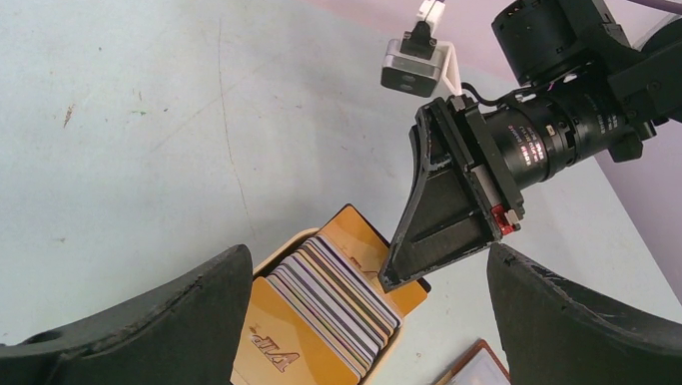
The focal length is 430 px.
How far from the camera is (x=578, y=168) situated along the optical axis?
690mm

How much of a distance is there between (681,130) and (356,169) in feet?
2.028

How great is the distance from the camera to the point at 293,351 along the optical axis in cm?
25.1

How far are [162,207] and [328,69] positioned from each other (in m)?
0.271

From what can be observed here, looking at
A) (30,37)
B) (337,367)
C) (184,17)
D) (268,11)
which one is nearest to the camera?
(337,367)

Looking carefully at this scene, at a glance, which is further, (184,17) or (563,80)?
(184,17)

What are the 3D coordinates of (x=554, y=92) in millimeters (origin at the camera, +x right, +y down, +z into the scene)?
(145, -68, 281)

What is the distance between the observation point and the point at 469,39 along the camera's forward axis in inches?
25.87

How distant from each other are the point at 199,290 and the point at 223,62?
0.366 m

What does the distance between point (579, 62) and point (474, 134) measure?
9.4 centimetres

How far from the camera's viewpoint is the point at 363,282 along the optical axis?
11.74 inches

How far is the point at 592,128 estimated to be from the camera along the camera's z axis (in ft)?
0.883

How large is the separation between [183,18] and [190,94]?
0.335ft

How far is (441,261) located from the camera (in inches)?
10.75

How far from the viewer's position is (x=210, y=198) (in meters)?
0.337

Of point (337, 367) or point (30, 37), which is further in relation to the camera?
point (30, 37)

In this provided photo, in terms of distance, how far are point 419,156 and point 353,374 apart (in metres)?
0.149

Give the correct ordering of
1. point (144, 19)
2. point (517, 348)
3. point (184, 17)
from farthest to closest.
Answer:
point (184, 17), point (144, 19), point (517, 348)

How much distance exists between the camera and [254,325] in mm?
254

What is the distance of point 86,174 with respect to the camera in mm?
304

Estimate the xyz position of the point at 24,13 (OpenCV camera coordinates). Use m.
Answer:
(-0.246, -0.140, 0.356)

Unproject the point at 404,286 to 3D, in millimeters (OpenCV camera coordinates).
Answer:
(45, 67, 298)

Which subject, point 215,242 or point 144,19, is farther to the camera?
point 144,19
